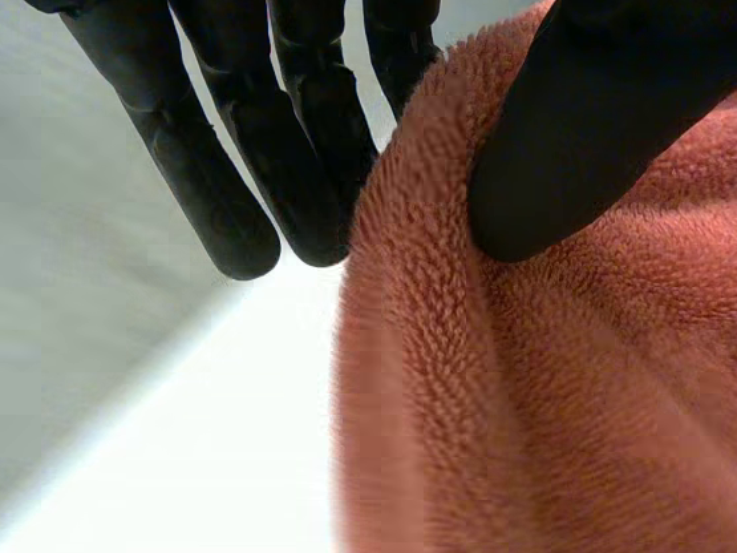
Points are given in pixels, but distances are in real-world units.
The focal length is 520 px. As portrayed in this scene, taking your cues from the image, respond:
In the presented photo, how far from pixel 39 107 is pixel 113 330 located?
26.7 centimetres

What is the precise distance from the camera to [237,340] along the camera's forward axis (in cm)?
56.8

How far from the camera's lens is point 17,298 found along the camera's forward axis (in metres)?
0.580

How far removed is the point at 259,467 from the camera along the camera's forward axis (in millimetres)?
428

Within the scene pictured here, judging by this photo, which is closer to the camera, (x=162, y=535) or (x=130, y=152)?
(x=162, y=535)

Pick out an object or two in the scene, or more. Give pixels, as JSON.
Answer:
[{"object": "towel", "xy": [592, 411]}]

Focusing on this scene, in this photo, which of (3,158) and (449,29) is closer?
(3,158)

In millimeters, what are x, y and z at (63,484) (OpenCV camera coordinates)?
(-292, 199, 504)

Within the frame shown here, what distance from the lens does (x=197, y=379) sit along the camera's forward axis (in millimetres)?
547

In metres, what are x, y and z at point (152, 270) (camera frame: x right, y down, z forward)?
(-0.274, -0.008, 0.665)

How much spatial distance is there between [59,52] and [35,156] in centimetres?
12.3

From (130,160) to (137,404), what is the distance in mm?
297

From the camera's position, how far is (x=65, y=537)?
0.443 metres

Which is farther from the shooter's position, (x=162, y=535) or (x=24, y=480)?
(x=24, y=480)

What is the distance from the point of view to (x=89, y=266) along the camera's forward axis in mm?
621

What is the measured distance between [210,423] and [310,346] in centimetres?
11.5

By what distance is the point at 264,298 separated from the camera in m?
0.609

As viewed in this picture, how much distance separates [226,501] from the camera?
1.350ft
